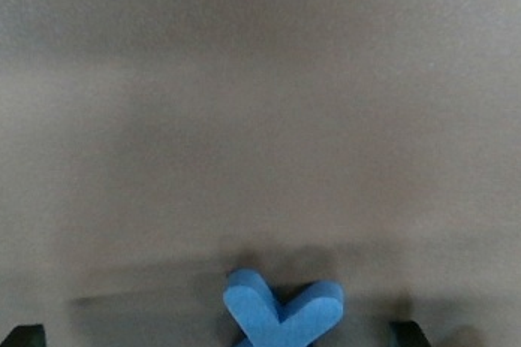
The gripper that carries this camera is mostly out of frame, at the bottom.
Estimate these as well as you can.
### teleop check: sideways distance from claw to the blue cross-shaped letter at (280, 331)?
right: 0.016 m

